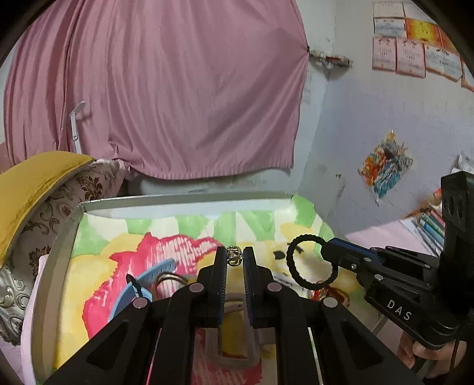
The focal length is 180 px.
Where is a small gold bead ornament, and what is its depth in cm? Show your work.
Location: (234, 255)
Endpoints: (234, 245), (234, 266)
Size in the image = 266 − 245 = 21 px
Actual size ≈ 1.6 cm
Depth = focal length × actual size ÷ size in the image = 180 × 1.6 ÷ 21 = 13.7 cm
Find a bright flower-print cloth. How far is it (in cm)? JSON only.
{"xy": [118, 266], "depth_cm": 16.2}
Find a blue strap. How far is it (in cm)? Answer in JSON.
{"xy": [148, 281], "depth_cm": 13.9}
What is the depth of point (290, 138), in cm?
124.6
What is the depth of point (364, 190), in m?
0.916
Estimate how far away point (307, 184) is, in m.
1.446
